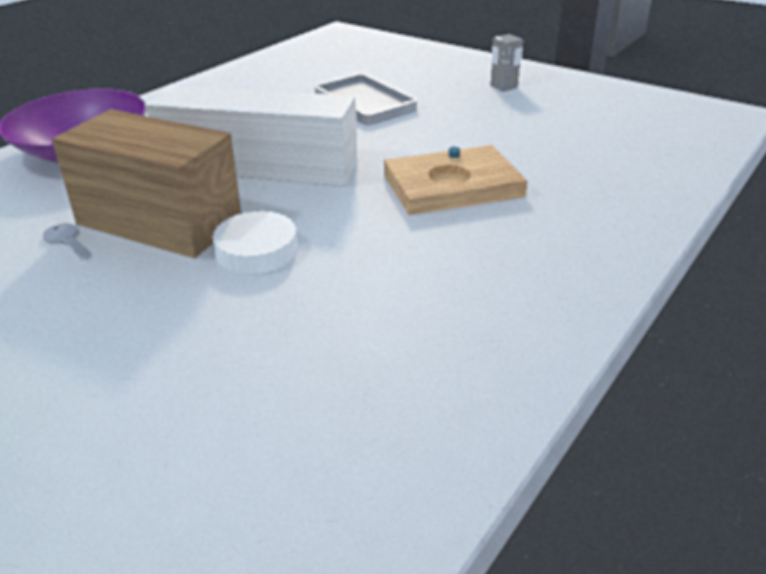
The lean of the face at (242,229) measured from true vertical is 90°.
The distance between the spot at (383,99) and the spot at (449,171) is 18.3 cm.
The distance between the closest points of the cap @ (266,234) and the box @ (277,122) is 7.4 cm.
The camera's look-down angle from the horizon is 37°.
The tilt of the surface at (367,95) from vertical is 89°.
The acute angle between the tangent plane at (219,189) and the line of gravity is 0°.
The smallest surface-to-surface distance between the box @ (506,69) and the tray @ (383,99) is 10.2 cm.
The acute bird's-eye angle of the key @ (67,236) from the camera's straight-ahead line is 54°.
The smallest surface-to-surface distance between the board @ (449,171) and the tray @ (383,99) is 10.4 cm.
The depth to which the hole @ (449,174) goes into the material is 0.8 cm.
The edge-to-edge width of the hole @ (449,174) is 3.5 cm.
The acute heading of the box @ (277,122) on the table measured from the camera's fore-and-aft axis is 78°.
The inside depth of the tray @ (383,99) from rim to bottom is 0.8 cm.
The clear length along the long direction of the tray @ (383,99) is 9.6 cm.
